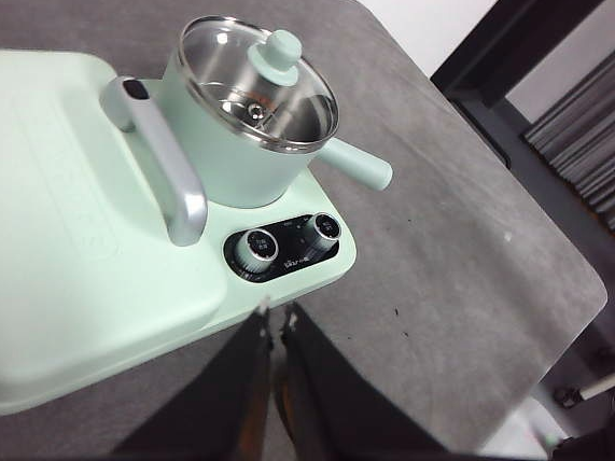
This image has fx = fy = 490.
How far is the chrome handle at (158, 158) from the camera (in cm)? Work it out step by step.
Actual size ~ 13.7 cm
Opposite edges: (117, 78), (199, 237)
Size in the image = sqrt((199 - 117)**2 + (237 - 78)**2) = 179 px
Depth = focal length * actual size / size in the image = 490 * 13.7 / 179 = 37.5 cm
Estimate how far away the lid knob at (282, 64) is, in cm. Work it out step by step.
Actual size ~ 4.3 cm
Opposite edges: (267, 38), (294, 83)
Size in the image = sqrt((294 - 267)**2 + (83 - 38)**2) = 52 px
Depth = focal length * actual size / size in the image = 490 * 4.3 / 52 = 40.5 cm
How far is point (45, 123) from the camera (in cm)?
35.9
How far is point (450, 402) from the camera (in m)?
0.507
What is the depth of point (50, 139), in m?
0.352
